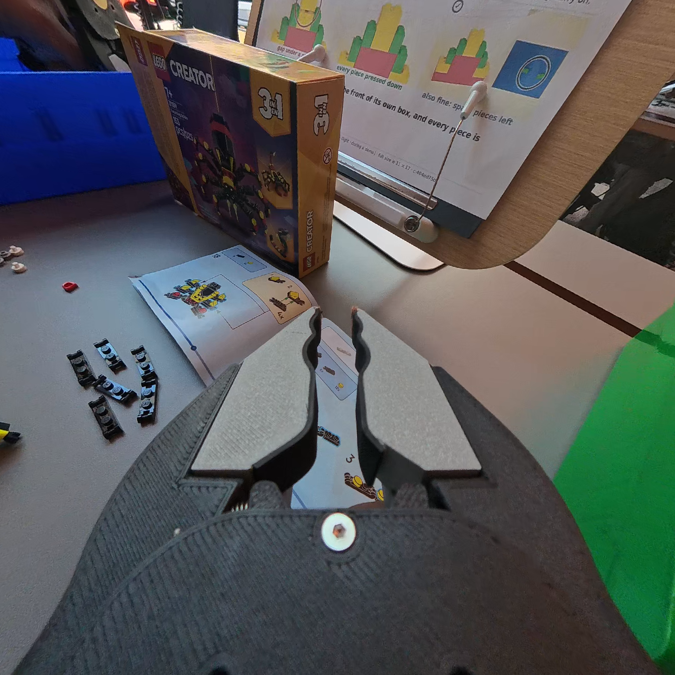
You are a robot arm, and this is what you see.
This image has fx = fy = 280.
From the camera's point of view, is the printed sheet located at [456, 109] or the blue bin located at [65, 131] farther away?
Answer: The blue bin
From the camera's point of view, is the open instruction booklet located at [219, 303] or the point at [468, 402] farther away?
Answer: The open instruction booklet located at [219, 303]
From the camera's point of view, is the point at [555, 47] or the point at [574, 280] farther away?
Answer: The point at [574, 280]
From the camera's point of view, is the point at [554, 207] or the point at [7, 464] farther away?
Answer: The point at [554, 207]
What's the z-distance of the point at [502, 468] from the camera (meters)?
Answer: 0.064 meters
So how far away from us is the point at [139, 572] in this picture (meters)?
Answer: 0.045 meters
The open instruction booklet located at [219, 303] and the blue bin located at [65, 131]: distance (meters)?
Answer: 0.253 meters
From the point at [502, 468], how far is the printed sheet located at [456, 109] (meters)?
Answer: 0.233 meters
